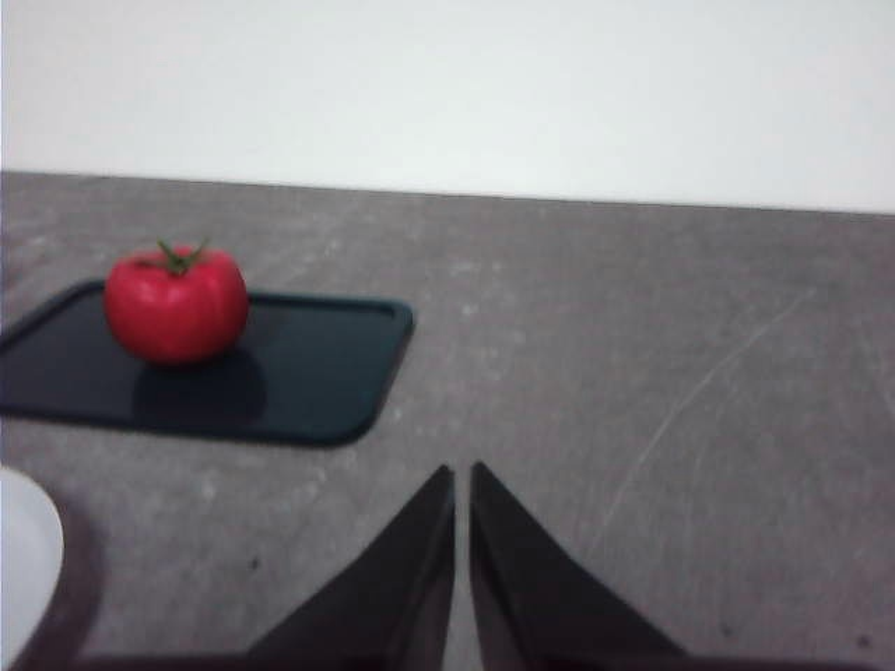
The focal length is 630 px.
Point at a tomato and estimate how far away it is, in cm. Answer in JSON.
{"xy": [176, 302], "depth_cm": 36.6}
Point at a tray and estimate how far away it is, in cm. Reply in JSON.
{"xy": [323, 365], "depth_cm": 40.5}
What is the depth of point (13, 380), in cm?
38.6
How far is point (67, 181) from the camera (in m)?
0.740
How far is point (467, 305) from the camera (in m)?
0.489
